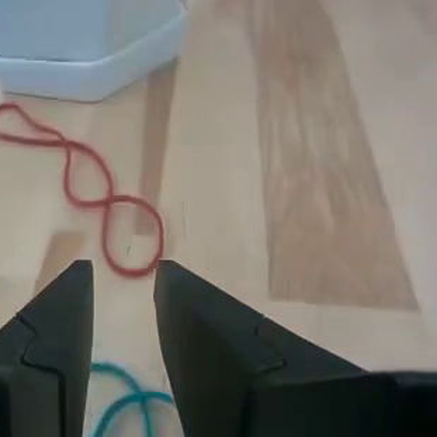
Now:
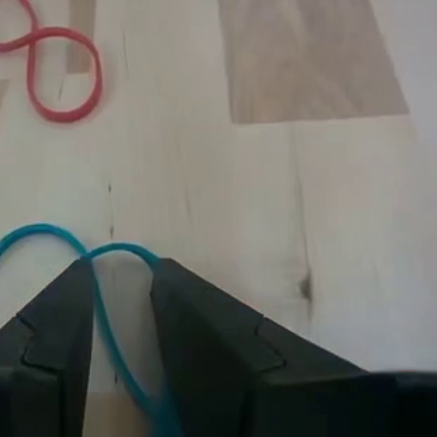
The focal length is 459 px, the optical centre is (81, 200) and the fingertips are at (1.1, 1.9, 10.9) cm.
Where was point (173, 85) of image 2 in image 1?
[222, 257]
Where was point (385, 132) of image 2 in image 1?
[400, 326]
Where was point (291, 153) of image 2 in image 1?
[319, 332]
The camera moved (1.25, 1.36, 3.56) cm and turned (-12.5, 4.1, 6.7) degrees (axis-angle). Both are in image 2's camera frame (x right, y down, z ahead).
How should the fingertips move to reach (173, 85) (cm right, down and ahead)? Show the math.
In image 1: (222, 257)
Lens distortion: small
Without the rotation = (222, 257) rotated by (12.5, -4.1, -6.7) degrees = (187, 142)
Disparity in y = 142 - 85 = 57 px
Pixels from centre = 142 - 200 = -58 px
Depth = (focal length · move down - pixels from centre · move ahead) / disparity = (459 · 1.36 - (-58) · 3.56) / 57 = (624.24 - (-206.48)) / 57 = 830.72 / 57 = 14.6 cm
Right of the camera = (x - centre x) · depth / focal length = (173 - 81) · 14.6 / 459 = 2.9 cm
Down from the camera = (y - centre y) · depth / focal length = (85 - 200) · 14.6 / 459 = -3.7 cm
Offset = (right, down, depth) - fingertips = (2.9, -3.7, 14.6) - (1.1, 1.9, 10.9) = (1.8, -5.6, 3.7) cm
Between the fingers? no
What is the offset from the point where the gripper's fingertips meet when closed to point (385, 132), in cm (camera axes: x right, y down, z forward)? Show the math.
In image 1: (400, 326)
Lens distortion: small
Without the rotation = (400, 326) rotated by (12.5, -4.1, -6.7) degrees = (352, 187)
Disparity in y = 187 - 132 = 55 px
Pixels from centre = 187 - 200 = -13 px
Depth = (focal length · move down - pixels from centre · move ahead) / disparity = (459 · 1.36 - (-13) · 3.56) / 55 = (624.24 - (-46.28)) / 55 = 670.52 / 55 = 12.2 cm
Right of the camera = (x - centre x) · depth / focal length = (385 - 81) · 12.2 / 459 = 8.1 cm
Down from the camera = (y - centre y) · depth / focal length = (132 - 200) · 12.2 / 459 = -1.8 cm
Offset = (right, down, depth) - fingertips = (8.1, -1.8, 12.2) - (1.1, 1.9, 10.9) = (7.0, -3.7, 1.3) cm
Between the fingers? no
